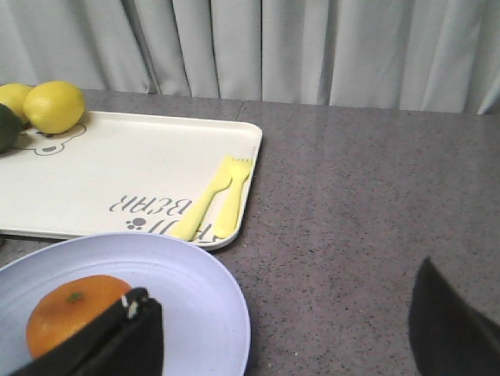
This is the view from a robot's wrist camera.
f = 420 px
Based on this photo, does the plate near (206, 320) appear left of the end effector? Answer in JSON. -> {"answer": true}
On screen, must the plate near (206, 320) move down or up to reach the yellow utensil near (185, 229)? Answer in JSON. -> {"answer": "up"}
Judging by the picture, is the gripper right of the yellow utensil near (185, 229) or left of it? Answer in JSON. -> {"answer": "right"}
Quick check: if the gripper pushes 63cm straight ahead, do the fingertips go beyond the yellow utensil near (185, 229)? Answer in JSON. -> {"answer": true}
